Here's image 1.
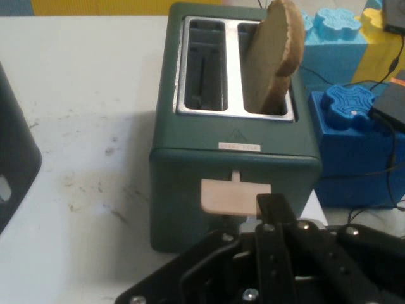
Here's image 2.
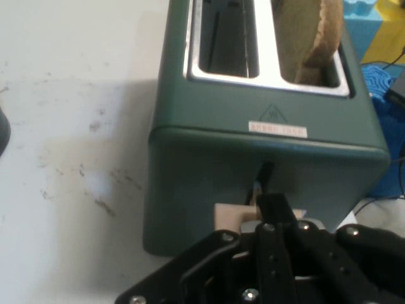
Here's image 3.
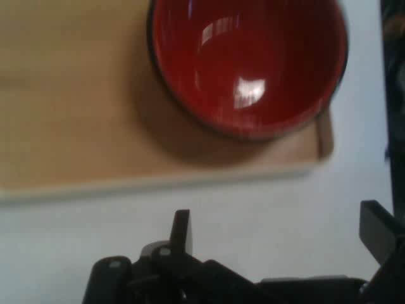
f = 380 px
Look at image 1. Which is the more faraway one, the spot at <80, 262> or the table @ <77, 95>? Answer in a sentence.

It's the table @ <77, 95>.

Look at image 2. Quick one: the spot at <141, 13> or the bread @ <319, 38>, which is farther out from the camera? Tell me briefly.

The spot at <141, 13>.

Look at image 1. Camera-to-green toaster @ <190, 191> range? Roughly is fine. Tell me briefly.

Depth: 293 mm.

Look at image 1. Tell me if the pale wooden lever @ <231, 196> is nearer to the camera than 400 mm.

yes

